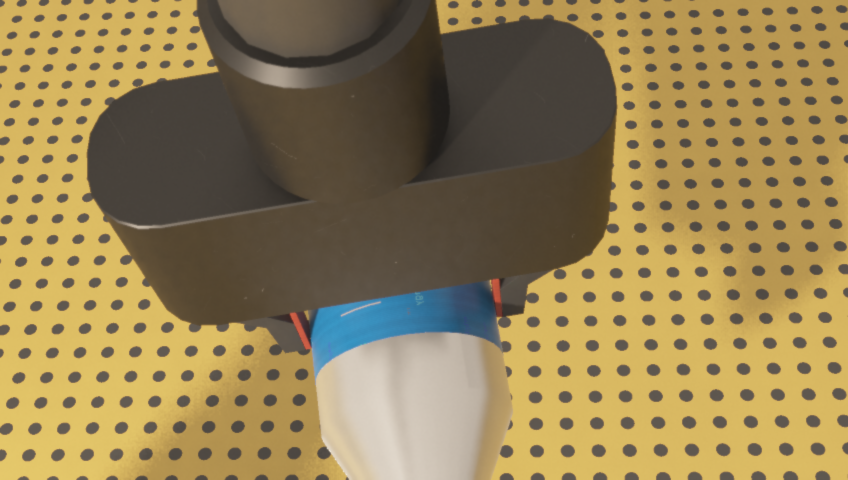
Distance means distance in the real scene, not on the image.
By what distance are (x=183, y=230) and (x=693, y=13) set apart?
453mm

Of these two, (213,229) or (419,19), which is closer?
(419,19)

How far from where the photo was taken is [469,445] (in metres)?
0.41

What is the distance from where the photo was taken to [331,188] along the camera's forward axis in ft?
1.02

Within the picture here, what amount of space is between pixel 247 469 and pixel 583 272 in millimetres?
182

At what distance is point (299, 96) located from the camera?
276 millimetres

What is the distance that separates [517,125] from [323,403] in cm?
13.9

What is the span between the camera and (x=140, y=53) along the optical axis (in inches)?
28.34

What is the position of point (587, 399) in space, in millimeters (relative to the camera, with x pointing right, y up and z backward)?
(73, -71, -571)

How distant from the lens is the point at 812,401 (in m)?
0.56

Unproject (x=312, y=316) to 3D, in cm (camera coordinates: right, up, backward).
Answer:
(-3.8, -2.6, -43.9)

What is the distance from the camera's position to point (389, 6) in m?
0.27

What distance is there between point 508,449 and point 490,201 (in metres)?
0.25

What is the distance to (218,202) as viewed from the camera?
32.4 centimetres

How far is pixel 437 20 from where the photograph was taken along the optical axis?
0.29 metres

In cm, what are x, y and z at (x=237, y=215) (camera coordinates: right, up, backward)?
(-4.7, 0.6, -32.3)

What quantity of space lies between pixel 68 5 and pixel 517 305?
42.2cm

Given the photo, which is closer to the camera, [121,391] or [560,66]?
[560,66]

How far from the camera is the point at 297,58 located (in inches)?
10.73

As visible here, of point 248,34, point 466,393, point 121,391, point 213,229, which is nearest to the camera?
point 248,34

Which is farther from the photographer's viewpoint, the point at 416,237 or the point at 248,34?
the point at 416,237

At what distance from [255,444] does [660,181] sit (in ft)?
0.78

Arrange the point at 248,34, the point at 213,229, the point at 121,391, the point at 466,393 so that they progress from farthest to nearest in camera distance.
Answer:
the point at 121,391 → the point at 466,393 → the point at 213,229 → the point at 248,34
